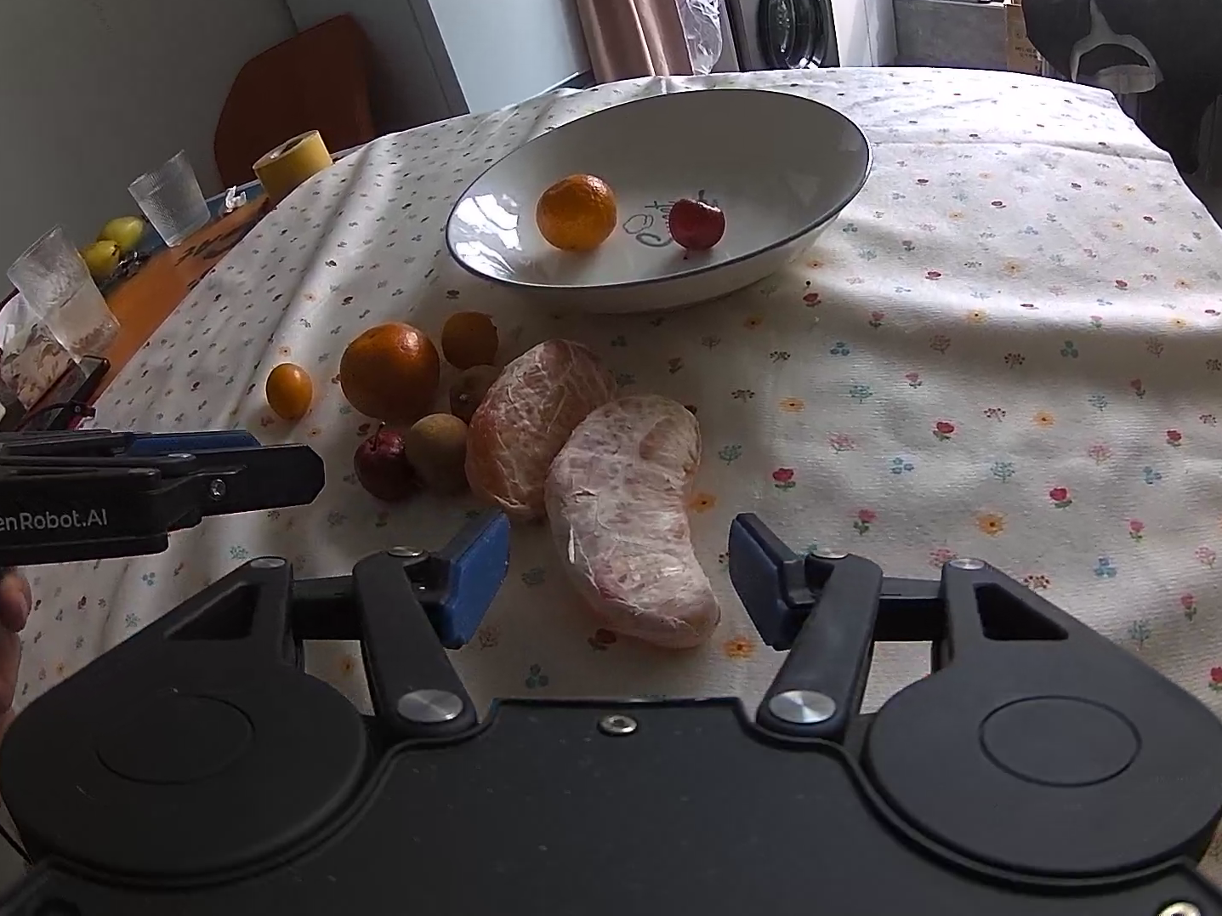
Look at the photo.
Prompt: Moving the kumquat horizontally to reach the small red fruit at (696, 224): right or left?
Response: right

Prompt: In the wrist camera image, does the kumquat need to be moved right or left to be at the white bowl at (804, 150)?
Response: right

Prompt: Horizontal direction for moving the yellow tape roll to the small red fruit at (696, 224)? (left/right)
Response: right

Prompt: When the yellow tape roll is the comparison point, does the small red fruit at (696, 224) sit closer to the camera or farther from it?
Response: closer

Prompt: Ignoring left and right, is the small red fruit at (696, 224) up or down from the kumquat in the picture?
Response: up

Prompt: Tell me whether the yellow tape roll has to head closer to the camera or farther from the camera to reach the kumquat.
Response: closer

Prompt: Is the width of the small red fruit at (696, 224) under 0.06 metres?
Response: yes

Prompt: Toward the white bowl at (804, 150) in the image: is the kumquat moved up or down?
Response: up

